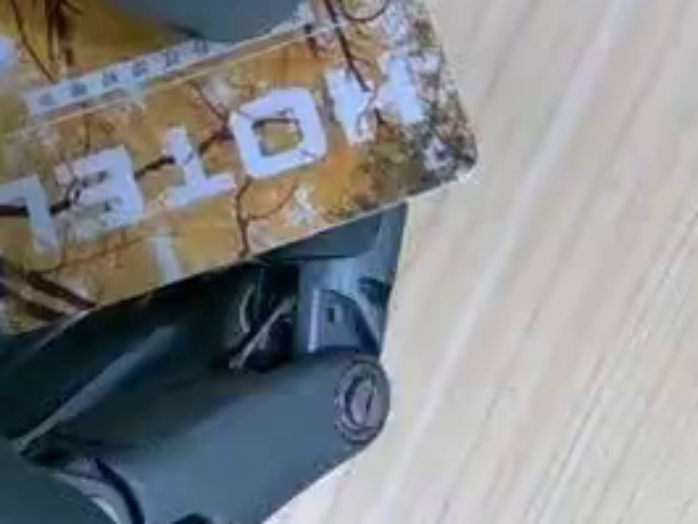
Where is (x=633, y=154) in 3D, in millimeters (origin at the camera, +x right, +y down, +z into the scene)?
(51, -20, 209)

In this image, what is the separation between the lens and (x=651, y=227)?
21.6 centimetres

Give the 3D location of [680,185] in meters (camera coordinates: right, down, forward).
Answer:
(0.062, -0.015, 0.216)

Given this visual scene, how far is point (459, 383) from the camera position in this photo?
0.687ft

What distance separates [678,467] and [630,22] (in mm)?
95

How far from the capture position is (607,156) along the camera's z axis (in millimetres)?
206

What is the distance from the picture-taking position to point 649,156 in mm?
210

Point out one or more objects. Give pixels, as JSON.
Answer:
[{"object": "card", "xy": [190, 80]}]

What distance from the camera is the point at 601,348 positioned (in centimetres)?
22.1

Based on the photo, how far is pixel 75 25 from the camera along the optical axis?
11.8 cm

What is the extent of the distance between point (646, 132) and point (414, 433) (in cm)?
6.8

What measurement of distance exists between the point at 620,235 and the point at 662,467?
5.4 centimetres

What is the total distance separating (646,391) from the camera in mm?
229

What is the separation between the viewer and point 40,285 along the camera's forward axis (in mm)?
121
